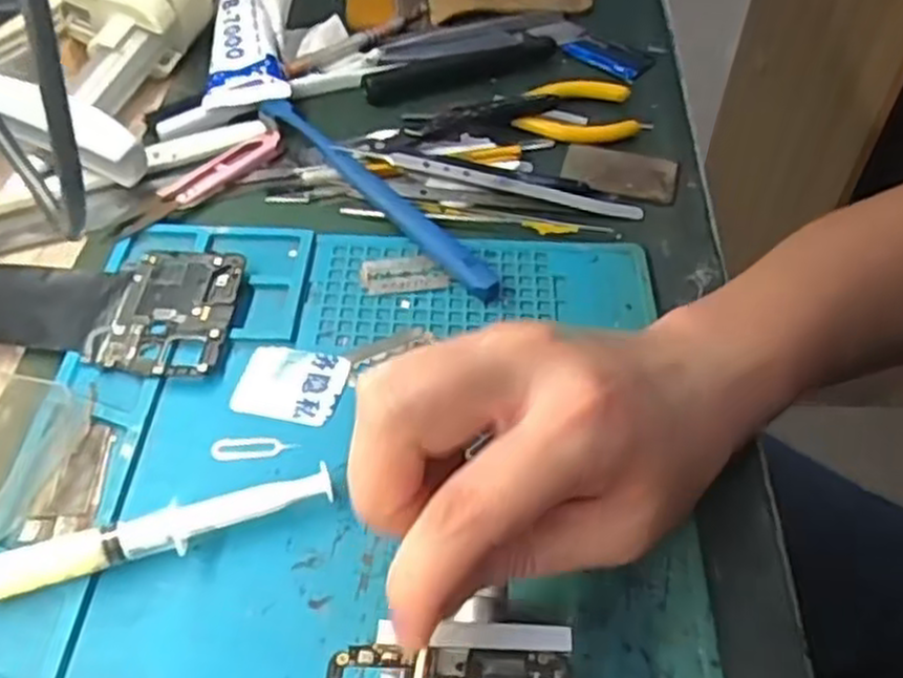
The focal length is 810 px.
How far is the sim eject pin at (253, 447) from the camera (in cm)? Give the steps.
Edges: (209, 450), (298, 446)
Actual span parallel to the image plane ≈ 3.4 cm
Span in pixels = √((298 - 209)² + (450 - 446)²) = 89 px
Distance from the camera = focal length × actual span / span in pixels = 810 × 3.4 / 89 = 30.9 cm
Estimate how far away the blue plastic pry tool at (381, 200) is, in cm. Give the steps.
Edges: (274, 100), (498, 296)
Actual span parallel to the image plane ≈ 14.6 cm
Span in pixels = √((498 - 274)² + (296 - 100)²) = 298 px
Distance from the camera = focal length × actual span / span in pixels = 810 × 14.6 / 298 = 39.7 cm
